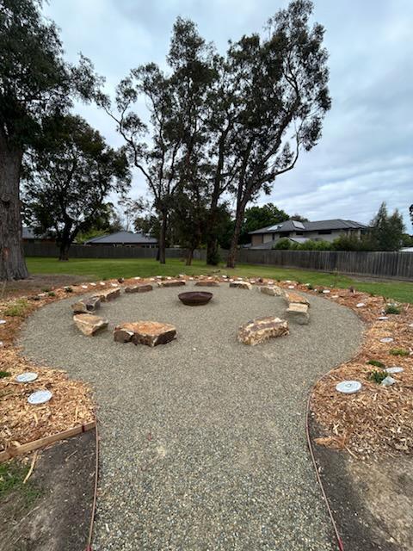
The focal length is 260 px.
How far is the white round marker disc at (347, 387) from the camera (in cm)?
248.0
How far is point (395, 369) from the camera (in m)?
2.735
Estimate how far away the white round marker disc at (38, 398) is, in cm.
230.7
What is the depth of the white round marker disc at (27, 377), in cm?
262.1
